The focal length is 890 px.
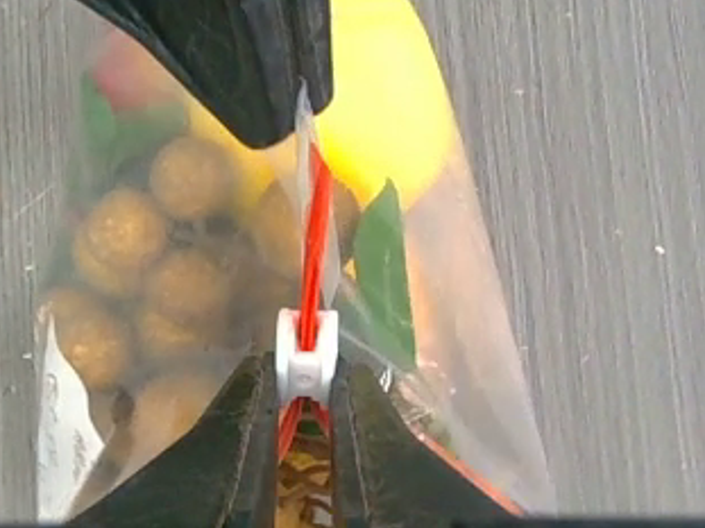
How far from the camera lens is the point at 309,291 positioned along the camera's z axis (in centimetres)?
14.1

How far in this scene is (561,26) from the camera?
18.42 inches

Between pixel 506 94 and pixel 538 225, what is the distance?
68 mm

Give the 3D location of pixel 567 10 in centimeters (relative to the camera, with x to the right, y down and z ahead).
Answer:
(11.2, -13.3, 47.1)

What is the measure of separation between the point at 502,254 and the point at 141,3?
313 mm

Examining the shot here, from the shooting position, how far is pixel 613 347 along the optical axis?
0.454m

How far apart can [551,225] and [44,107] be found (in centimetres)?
24.7

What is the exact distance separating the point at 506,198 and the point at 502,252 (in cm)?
2.7

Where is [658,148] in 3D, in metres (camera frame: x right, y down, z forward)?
(0.163, -0.062, 0.483)

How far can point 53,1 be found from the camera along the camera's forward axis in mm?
365

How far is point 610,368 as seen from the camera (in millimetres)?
452

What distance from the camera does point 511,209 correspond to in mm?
441

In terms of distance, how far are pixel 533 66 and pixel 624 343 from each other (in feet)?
0.485

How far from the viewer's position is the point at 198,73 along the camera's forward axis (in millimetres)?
147

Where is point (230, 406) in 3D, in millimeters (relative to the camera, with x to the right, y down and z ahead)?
(-16, 19, 118)

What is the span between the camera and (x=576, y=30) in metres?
0.472

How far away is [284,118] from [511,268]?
1.000ft

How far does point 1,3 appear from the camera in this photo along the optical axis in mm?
356
